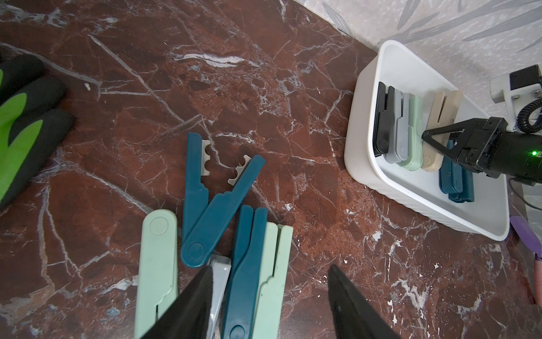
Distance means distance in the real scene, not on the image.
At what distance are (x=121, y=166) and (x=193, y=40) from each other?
0.617 feet

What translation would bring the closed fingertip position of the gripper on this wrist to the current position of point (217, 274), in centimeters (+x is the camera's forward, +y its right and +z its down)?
(9.8, -5.3, 5.0)

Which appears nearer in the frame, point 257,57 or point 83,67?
point 83,67

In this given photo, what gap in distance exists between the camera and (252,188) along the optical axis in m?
0.262

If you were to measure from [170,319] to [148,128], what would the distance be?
0.222 meters

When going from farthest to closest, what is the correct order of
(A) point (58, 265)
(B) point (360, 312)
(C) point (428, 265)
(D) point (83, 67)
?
(C) point (428, 265) > (D) point (83, 67) > (A) point (58, 265) > (B) point (360, 312)

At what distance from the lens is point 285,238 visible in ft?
0.781

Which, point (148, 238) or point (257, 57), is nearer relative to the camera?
point (148, 238)

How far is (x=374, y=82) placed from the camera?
11.34 inches

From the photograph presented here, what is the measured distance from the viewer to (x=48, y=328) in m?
0.170

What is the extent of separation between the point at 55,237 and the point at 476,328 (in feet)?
2.238

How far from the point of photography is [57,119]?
0.617ft

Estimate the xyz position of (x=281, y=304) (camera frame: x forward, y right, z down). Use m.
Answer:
(0.221, 0.014, 0.148)

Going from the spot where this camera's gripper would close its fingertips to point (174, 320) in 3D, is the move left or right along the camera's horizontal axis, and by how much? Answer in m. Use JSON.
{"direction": "left", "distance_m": 0.032}

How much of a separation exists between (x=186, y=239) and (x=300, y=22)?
391 millimetres

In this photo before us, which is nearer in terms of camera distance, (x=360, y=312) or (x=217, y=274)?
(x=360, y=312)

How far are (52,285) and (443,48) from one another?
0.725 m

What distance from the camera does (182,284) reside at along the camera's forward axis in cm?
21.2

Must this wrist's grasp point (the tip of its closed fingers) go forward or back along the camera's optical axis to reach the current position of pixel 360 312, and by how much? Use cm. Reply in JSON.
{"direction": "back", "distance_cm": 3.1}

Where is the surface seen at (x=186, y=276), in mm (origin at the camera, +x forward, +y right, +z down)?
(214, -95, 114)

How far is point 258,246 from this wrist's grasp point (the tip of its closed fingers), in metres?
0.134

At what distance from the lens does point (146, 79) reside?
0.239 metres

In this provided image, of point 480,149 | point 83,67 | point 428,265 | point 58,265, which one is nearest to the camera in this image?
point 58,265

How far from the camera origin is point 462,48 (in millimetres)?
411

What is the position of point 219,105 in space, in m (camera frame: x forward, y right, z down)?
(0.268, -0.071, -0.083)

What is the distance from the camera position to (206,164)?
246mm

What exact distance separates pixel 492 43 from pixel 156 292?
0.703 m
